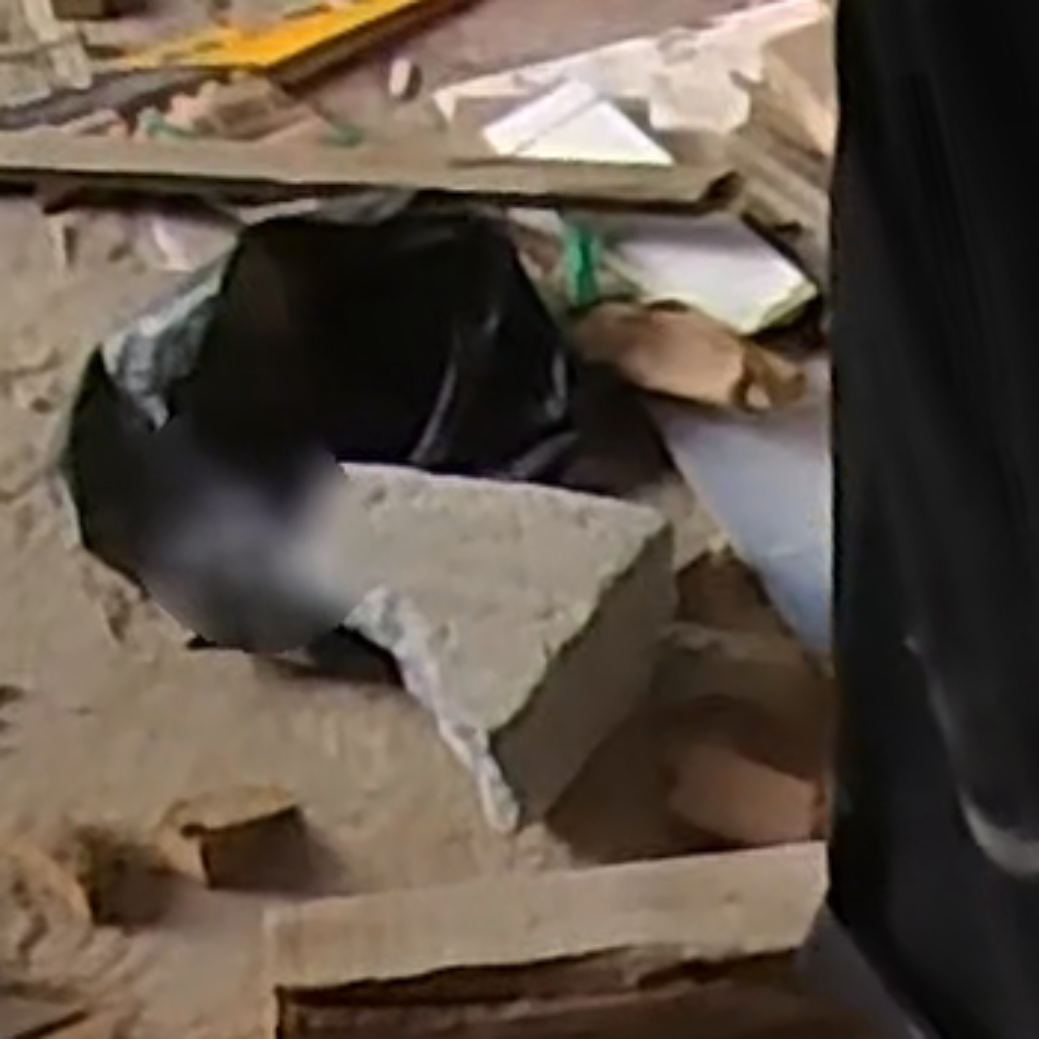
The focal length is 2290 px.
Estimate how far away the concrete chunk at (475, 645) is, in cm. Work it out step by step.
Endpoints: (492, 479), (494, 830)
True span ≈ 13.2 cm
Span in the image = sqrt((494 - 492)^2 + (830 - 479)^2) = 351 px
Depth = focal length * true span / span in the image = 2290 * 13.2 / 351 = 86.1 cm
